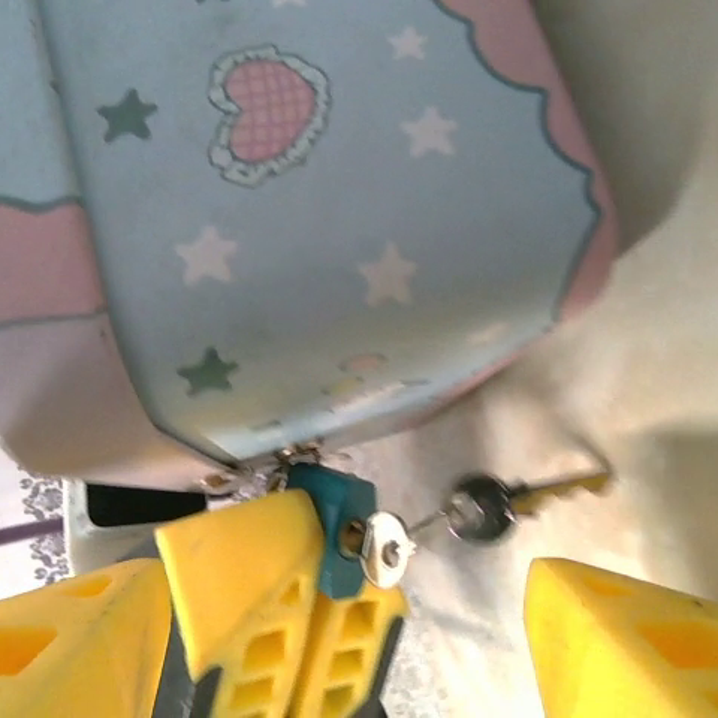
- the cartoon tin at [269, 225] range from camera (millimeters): 66
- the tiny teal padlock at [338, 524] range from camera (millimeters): 121
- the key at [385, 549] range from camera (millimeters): 118
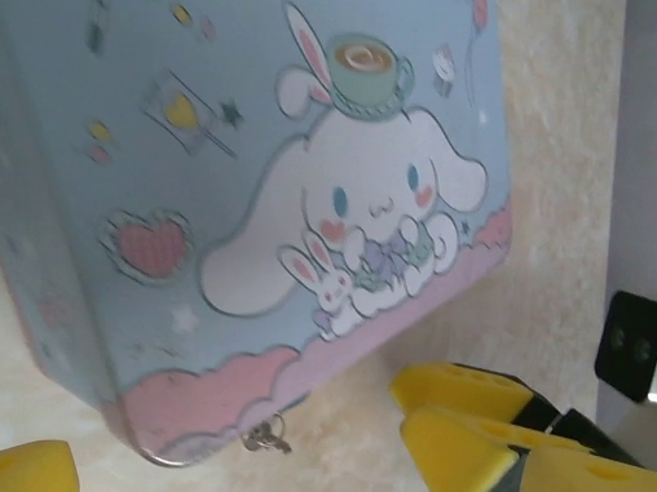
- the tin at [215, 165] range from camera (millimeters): 110
